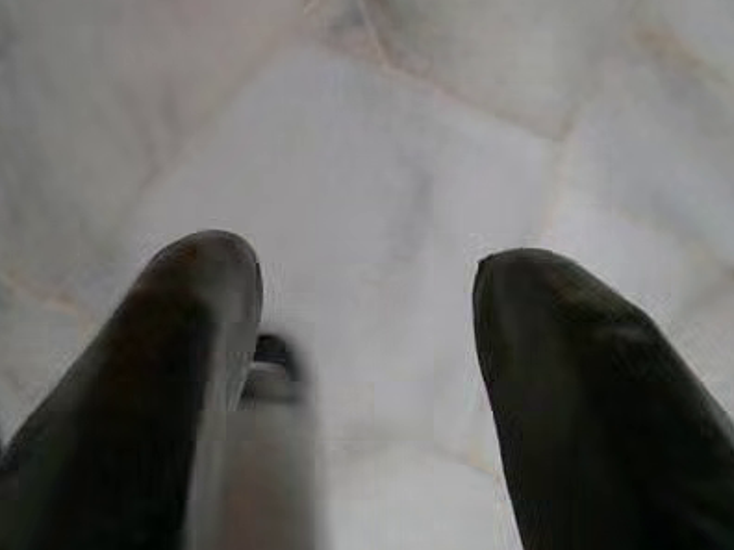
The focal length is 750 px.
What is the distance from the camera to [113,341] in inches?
2.68

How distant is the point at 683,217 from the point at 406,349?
0.278 m

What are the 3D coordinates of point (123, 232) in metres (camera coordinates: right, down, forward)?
(-0.210, -0.037, 0.625)

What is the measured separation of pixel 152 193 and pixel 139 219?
0.025 metres

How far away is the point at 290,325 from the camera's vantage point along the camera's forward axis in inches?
25.48

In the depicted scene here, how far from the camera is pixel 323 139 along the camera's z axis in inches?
25.29

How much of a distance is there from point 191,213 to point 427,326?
227 mm

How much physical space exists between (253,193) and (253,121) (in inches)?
2.47

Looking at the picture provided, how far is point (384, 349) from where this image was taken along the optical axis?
2.160 ft

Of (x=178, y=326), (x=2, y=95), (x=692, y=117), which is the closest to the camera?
(x=178, y=326)

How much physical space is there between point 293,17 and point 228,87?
0.084 metres

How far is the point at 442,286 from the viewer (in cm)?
66.2

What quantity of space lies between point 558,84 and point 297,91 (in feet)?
0.768

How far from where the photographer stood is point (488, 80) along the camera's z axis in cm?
65.9

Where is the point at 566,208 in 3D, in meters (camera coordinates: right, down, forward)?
(0.176, -0.061, 0.674)

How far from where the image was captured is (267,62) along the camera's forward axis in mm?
633

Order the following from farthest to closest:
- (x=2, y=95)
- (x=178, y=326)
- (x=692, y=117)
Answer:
(x=692, y=117)
(x=2, y=95)
(x=178, y=326)

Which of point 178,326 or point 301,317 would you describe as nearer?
point 178,326

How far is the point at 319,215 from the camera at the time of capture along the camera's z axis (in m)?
0.646

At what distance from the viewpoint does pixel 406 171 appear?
0.653m

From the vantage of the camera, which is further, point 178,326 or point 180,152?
point 180,152

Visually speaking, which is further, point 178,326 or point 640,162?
point 640,162

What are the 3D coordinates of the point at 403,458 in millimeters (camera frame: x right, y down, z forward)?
(30, 158, 665)
